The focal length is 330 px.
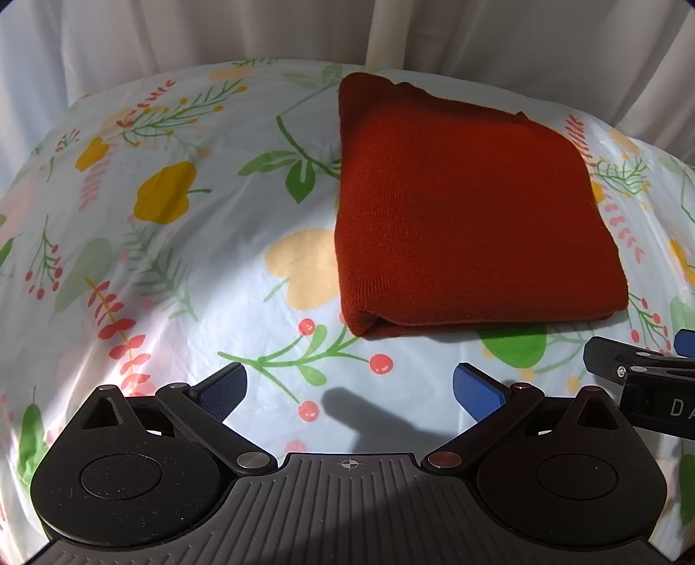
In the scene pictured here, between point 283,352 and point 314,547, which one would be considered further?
point 283,352

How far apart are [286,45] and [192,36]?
0.16 metres

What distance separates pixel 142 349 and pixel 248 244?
0.11m

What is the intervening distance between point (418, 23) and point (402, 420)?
0.50 metres

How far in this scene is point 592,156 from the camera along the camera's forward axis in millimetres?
321

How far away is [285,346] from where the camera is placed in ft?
0.67

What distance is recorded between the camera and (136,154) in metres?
0.29

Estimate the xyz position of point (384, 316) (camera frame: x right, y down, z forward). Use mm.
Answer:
(19, 16, 179)

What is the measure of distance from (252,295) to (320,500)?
185 mm

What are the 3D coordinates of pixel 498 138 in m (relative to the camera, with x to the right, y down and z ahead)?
(0.126, -0.126, 0.239)

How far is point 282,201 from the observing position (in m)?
0.26

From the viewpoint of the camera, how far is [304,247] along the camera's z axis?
0.786 feet

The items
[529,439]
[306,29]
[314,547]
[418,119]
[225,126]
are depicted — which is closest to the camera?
[314,547]

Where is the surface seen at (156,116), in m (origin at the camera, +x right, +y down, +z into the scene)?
(-0.249, -0.218, 0.323)

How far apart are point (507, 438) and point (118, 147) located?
0.45 m

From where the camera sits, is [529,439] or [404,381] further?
[404,381]

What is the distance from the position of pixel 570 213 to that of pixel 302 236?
0.21 meters

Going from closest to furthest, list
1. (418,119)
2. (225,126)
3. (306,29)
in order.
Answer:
(418,119) < (225,126) < (306,29)

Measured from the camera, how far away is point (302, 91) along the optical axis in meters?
0.34

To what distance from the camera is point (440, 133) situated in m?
0.23

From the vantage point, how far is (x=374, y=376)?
0.650 ft

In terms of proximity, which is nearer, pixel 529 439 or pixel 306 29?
pixel 529 439

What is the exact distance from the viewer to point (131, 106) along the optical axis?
0.34m
